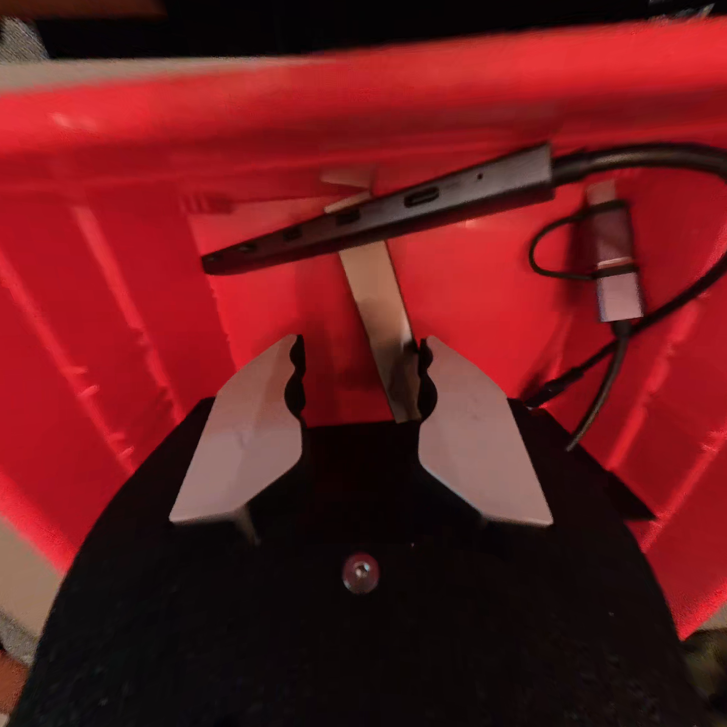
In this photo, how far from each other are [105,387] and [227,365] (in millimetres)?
69

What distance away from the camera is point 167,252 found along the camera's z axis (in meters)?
0.117

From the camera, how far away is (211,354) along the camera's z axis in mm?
144

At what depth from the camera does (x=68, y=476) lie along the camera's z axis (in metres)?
0.079

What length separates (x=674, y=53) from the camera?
36 mm

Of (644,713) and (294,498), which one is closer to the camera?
(644,713)

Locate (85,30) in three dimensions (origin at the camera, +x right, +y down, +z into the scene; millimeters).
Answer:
(-103, -124, 113)

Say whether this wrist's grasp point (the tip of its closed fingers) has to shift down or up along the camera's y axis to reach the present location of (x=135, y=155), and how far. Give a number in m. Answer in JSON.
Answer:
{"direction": "up", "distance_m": 0.022}

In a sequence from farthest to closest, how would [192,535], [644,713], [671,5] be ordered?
[671,5]
[192,535]
[644,713]

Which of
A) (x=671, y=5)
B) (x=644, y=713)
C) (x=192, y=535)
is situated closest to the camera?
(x=644, y=713)

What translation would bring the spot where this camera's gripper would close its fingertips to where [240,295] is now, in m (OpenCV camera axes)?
(-0.059, -0.022, 0.005)

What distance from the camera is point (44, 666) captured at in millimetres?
43

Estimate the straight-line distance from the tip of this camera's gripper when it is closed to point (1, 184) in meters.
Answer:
0.112

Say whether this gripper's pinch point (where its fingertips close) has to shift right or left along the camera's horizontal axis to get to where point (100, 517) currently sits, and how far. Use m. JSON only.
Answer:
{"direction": "left", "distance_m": 0.052}

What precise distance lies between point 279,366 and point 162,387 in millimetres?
47

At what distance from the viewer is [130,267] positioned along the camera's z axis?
9.9 centimetres

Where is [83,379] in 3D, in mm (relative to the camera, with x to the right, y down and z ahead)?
(-76, 4, 83)

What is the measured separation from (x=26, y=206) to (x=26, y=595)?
384 millimetres

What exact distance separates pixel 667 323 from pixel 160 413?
193 mm

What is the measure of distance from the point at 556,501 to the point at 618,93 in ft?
0.227

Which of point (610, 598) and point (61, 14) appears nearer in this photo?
point (610, 598)

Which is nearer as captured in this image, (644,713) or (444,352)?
(644,713)

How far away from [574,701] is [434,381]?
7.0 centimetres

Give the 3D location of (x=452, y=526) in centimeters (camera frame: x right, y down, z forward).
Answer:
(1.9, 3.4, 6.4)

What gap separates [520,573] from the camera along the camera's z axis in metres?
0.049

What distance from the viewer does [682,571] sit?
12.5cm

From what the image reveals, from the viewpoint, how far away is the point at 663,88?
1.59 inches
